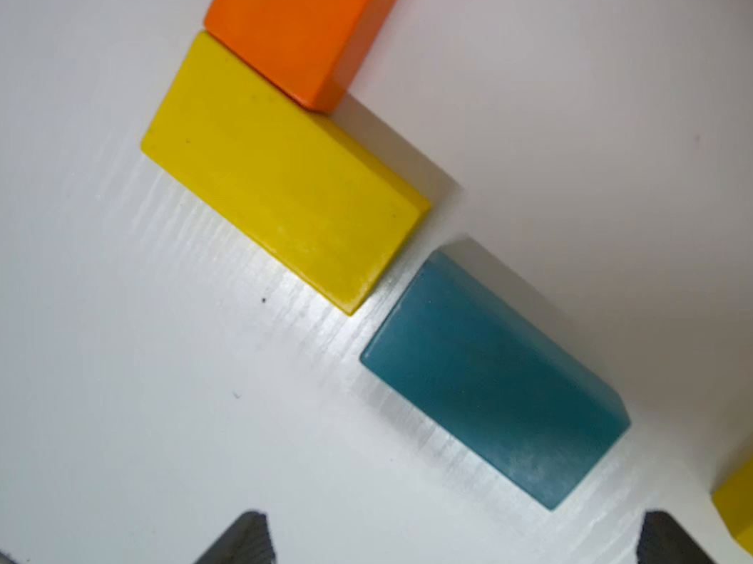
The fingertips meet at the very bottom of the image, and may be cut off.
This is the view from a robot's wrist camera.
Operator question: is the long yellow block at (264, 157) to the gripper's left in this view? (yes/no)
Yes.
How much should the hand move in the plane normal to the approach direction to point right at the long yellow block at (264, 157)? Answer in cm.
Move the gripper 4.1 cm left and 6.2 cm up.
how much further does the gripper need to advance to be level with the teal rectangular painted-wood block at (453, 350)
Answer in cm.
2.9 cm more.
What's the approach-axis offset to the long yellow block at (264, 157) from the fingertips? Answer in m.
Approx. 0.043 m.
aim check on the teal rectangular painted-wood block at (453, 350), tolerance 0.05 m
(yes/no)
Yes.
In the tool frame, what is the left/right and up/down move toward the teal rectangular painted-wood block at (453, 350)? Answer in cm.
It's 0.2 cm right and 2.4 cm up.
